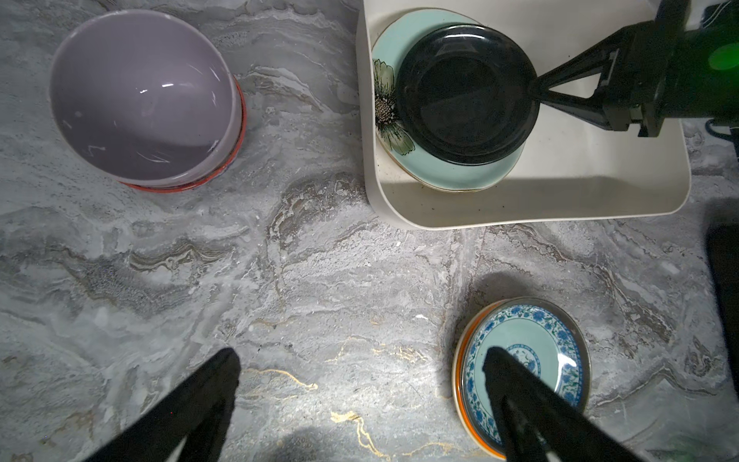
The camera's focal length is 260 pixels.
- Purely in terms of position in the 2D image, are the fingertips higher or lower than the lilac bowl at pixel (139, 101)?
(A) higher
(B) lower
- B
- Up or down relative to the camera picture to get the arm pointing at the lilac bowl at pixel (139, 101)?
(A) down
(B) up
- B
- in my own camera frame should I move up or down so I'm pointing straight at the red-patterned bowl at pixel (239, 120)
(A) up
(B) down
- A
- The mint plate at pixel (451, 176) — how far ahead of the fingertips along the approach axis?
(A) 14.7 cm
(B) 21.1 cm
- B
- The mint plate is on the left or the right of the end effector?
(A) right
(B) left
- A
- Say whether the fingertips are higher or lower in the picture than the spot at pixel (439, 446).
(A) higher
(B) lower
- A
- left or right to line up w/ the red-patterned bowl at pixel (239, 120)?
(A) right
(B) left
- B
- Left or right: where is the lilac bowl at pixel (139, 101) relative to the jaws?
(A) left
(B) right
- A
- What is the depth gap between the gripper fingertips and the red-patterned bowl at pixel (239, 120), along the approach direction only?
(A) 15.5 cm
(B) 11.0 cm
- A
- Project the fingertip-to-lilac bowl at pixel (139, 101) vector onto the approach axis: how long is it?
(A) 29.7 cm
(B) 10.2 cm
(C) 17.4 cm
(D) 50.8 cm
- C
